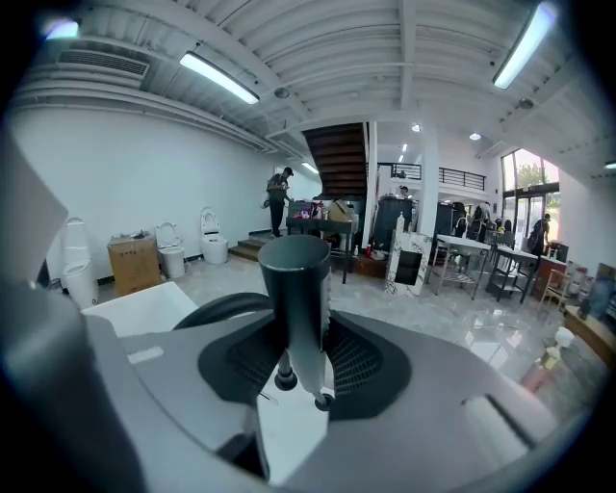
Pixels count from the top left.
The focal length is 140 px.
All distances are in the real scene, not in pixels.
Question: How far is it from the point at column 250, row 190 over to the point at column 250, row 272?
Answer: 229.3 centimeters

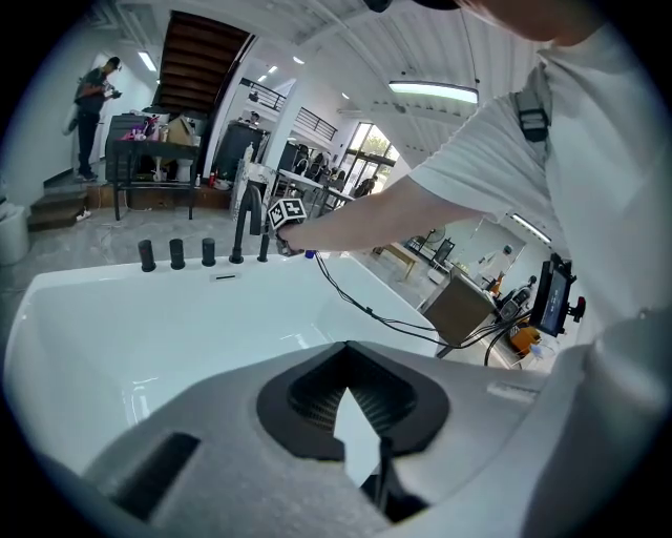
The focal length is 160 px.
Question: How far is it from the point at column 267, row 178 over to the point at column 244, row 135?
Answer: 93.3 centimeters

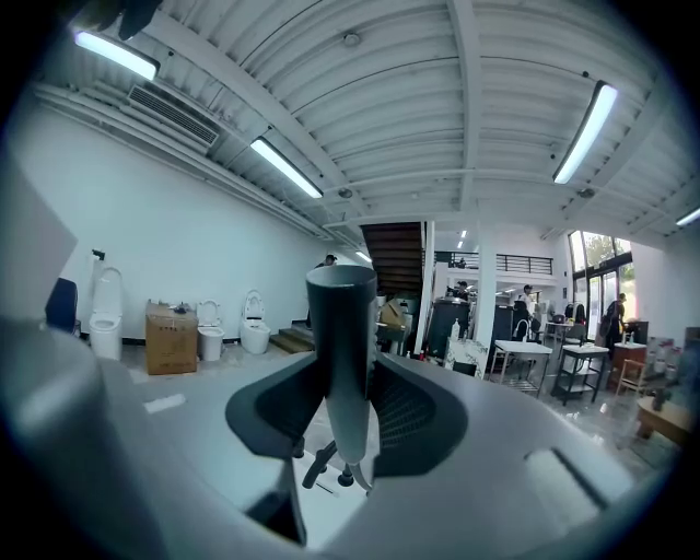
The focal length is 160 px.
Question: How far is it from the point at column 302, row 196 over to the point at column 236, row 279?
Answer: 197.9 centimeters

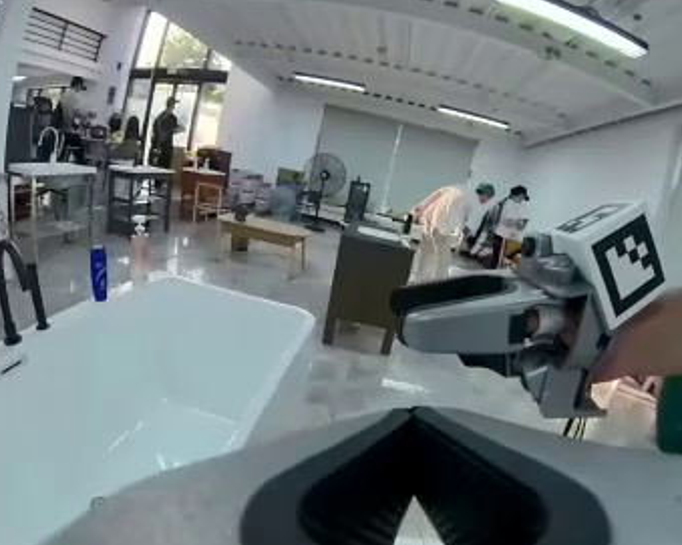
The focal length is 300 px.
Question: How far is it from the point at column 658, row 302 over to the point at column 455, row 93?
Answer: 515.9 centimeters

